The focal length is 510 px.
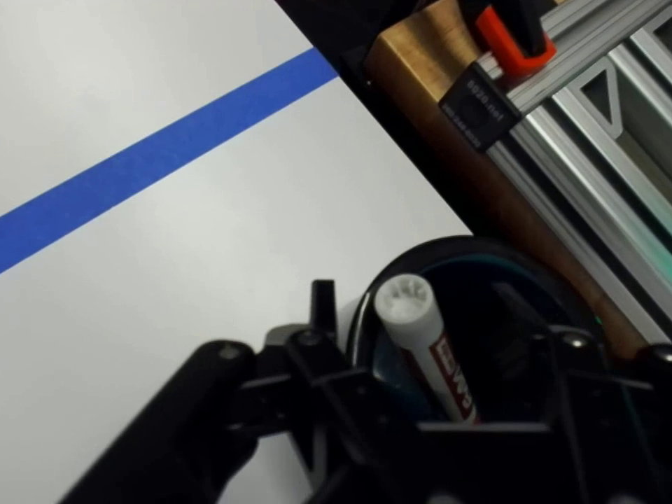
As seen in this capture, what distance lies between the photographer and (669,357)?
0.118 metres

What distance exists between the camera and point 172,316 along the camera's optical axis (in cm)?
24.0

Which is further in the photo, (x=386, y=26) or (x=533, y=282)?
(x=386, y=26)

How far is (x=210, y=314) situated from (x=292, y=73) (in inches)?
5.88

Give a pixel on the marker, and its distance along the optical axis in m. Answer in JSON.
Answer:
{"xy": [439, 365], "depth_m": 0.177}

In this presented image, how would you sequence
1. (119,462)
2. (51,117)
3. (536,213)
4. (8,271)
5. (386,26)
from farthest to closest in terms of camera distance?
(386,26) > (536,213) > (51,117) > (8,271) > (119,462)

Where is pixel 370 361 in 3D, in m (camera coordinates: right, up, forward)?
(0.011, -0.036, 0.168)

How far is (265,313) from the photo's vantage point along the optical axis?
0.253 meters

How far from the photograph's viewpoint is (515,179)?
284 millimetres

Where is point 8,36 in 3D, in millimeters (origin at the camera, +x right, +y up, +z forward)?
(-170, 112, 260)

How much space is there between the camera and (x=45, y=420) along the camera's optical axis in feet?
0.700

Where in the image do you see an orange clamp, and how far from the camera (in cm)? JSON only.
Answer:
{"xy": [514, 49], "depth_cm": 25.6}

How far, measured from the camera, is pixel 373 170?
0.295 meters

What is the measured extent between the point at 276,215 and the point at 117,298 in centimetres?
8.8

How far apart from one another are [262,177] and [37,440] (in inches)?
6.32

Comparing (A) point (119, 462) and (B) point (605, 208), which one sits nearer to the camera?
(A) point (119, 462)

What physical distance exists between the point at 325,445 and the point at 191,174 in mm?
196

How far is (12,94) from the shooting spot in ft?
0.826

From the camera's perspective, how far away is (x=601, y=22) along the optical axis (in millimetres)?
295
